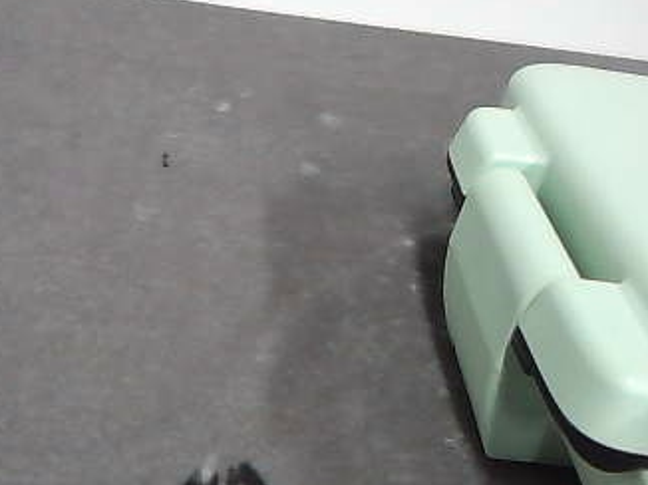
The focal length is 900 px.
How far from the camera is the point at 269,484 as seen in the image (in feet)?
0.915

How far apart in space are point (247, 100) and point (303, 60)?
0.290 feet

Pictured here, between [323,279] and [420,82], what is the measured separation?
0.264 metres

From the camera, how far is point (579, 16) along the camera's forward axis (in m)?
0.733

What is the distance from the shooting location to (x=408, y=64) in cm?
63.8

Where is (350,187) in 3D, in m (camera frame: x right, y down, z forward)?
(0.013, -0.028, 0.463)

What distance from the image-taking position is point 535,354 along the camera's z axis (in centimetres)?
25.8

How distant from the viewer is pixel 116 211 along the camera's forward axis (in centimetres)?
40.3

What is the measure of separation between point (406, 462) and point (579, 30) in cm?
52.8

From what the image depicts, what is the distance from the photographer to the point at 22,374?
298 mm

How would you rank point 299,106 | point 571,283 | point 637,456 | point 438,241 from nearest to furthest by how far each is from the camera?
point 637,456
point 571,283
point 438,241
point 299,106

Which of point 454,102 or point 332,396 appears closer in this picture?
point 332,396

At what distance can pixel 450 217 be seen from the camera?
45.3cm

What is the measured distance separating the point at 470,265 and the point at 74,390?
144mm

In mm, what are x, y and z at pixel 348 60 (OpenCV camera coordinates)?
(16, -124, 628)

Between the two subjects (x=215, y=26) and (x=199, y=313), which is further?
(x=215, y=26)

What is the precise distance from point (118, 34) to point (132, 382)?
35.7cm

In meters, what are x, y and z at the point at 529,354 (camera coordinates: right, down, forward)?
(0.058, 0.032, 0.264)

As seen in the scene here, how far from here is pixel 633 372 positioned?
22.9 cm

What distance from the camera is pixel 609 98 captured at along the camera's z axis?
372mm

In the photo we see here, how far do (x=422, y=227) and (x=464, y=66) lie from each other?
9.71 inches

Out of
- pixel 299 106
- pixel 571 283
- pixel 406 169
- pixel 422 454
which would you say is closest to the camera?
pixel 571 283

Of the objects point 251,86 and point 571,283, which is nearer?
point 571,283
